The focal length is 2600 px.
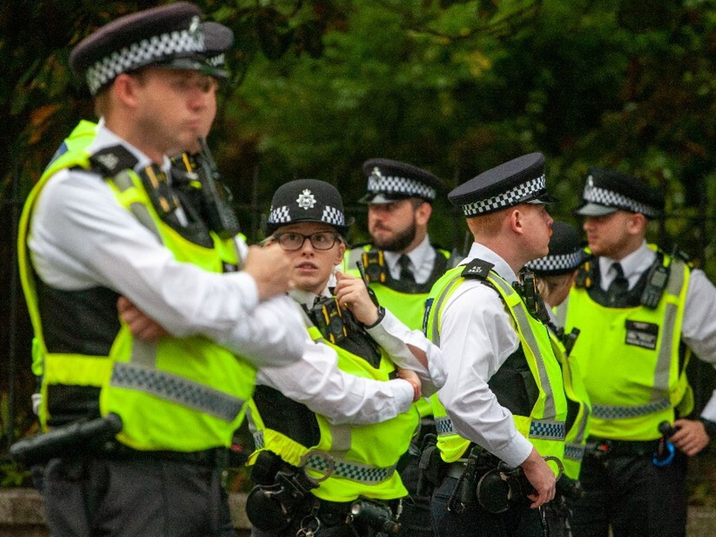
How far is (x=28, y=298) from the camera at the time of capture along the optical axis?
21.6 ft

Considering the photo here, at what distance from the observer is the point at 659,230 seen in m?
15.0

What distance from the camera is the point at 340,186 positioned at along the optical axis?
16187 millimetres

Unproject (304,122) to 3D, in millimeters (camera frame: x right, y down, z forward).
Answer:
(-505, -1388, 24703)

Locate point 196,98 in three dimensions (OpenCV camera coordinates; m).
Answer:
(-0.40, -0.42, 6.44)

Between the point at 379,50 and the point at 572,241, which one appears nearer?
the point at 572,241

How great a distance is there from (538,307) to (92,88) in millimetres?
3568

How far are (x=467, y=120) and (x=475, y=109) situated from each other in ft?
0.42

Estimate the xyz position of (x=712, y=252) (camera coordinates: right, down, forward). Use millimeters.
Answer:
(2464, -113, 18047)

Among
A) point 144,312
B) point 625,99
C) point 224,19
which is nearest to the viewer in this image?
point 144,312

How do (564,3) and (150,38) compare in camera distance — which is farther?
(564,3)

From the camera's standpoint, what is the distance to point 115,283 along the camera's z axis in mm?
5969

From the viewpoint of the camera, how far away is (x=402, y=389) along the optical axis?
866cm

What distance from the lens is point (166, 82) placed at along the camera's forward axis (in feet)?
20.9

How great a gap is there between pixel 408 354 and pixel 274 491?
0.70 metres

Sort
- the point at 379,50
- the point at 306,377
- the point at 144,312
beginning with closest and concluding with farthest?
the point at 144,312 → the point at 306,377 → the point at 379,50

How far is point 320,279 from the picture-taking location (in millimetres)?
9134

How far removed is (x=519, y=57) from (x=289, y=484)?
600 inches

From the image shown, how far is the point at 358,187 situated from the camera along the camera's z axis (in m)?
21.2

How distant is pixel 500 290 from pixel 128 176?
340cm

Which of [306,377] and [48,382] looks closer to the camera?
[48,382]

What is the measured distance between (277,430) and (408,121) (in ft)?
50.3

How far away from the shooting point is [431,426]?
41.0 ft
